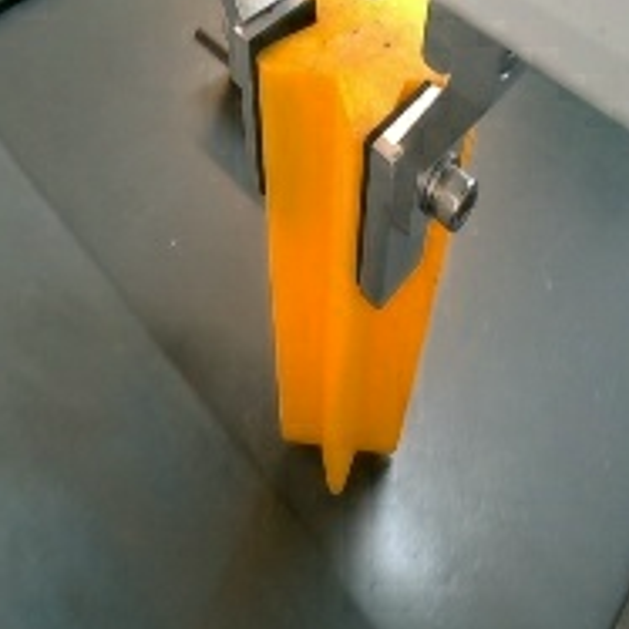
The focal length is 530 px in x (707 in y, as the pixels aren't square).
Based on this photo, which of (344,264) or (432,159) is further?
(344,264)

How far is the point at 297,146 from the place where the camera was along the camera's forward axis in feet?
0.447

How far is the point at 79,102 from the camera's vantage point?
35.8 cm

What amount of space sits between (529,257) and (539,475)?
0.329ft

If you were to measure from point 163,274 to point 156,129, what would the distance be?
9.4cm

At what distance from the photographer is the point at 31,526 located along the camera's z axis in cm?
15.5

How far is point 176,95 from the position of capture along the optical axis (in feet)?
1.186

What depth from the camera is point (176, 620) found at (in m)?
0.161

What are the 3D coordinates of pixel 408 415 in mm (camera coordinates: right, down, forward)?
(46, 37, 258)

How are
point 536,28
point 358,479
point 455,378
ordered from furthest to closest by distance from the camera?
point 455,378 > point 358,479 > point 536,28

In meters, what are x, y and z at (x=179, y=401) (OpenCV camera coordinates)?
(-0.061, 0.030, 0.239)

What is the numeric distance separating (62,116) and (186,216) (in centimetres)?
11.8

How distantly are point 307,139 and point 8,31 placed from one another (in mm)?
372

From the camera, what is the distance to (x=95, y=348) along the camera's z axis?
0.232 metres

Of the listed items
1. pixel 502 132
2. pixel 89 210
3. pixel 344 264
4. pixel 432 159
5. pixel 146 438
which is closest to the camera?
pixel 432 159

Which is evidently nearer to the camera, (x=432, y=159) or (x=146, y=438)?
(x=432, y=159)

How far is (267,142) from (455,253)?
190 mm

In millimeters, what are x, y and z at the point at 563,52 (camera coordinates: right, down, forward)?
(32, -26, 68)

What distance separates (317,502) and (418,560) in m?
0.048

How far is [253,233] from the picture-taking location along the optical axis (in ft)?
1.009

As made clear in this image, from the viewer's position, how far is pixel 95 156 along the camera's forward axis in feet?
1.102

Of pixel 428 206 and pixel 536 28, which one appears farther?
pixel 428 206

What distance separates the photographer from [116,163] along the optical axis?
33.3 cm
